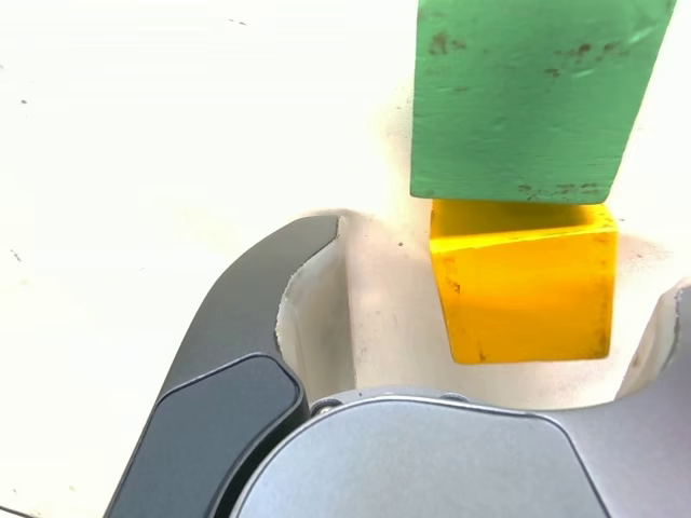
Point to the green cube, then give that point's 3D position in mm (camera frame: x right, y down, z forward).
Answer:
(524, 103), at (34, -29, 78)

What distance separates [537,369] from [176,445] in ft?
0.487

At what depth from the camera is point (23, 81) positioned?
141 millimetres

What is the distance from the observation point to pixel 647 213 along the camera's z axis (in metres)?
0.124

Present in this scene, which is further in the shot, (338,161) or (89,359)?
(89,359)

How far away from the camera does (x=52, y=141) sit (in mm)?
152

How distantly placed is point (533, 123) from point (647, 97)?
53 mm

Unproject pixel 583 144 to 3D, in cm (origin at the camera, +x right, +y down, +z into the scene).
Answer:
(4.6, -2.2, 8.0)

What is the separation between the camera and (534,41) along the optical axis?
7.2 centimetres

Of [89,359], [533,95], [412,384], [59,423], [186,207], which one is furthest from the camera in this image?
[59,423]

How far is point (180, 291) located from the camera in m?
0.184

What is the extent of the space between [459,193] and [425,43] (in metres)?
0.031

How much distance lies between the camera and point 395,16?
0.109 meters

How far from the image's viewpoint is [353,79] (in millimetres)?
119

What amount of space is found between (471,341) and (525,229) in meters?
0.033

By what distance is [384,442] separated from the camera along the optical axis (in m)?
0.056

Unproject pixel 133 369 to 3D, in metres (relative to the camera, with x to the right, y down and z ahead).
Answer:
(-0.113, 0.060, 0.227)

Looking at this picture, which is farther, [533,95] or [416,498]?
[533,95]
